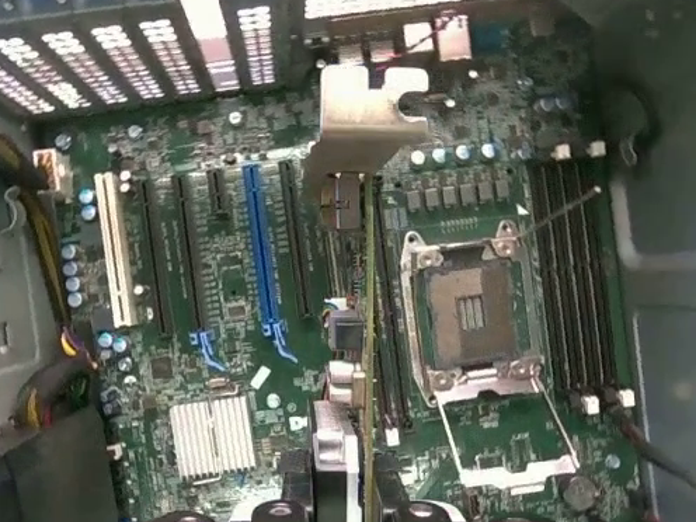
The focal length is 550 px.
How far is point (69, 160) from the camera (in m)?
0.32
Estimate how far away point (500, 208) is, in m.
0.32
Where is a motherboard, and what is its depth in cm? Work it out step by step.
Location: (213, 286)
Edges: (95, 335), (617, 271)
Size in pixels = √((617 - 95)² + (335 - 271)²) = 526 px
Physical size ≈ 30.7 cm
Depth = focal length × physical size / size in pixels = 550 × 30.7 / 526 = 32.1 cm
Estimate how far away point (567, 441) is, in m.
0.32
